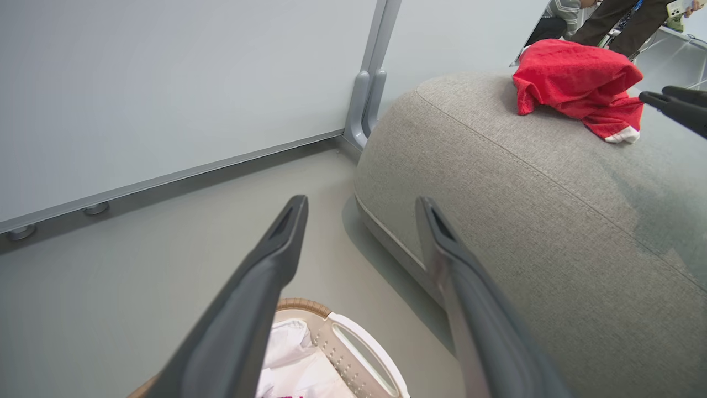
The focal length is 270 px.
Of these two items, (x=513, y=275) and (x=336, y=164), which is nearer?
(x=513, y=275)

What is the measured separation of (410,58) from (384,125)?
423 mm

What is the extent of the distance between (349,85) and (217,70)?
31.2 centimetres

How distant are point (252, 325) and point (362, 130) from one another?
2.331 ft

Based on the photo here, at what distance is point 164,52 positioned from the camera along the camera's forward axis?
361 mm

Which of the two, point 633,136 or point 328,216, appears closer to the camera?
point 633,136

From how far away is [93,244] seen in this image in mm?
432

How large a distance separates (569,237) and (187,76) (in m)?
0.544

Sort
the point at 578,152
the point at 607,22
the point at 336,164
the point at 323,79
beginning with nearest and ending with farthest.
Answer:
the point at 578,152 < the point at 323,79 < the point at 336,164 < the point at 607,22

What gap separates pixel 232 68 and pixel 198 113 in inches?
3.81

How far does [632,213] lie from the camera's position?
0.263 metres

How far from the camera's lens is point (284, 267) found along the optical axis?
0.082m

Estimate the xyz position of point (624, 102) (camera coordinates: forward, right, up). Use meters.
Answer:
(0.322, 0.341, 0.110)

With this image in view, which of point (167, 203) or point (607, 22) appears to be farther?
point (607, 22)

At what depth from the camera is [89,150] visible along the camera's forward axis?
37.2cm

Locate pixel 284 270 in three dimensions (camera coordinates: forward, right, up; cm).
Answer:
(8.3, -2.1, -2.5)

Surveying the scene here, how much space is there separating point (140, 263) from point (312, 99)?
0.451m

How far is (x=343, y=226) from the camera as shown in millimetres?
589

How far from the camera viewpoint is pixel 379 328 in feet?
1.481

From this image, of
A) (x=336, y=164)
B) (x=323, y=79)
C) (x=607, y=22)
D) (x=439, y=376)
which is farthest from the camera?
(x=607, y=22)

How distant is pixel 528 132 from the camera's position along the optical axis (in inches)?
12.84

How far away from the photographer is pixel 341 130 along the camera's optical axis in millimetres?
738

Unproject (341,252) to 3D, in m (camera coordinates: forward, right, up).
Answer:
(0.542, -0.025, -0.126)
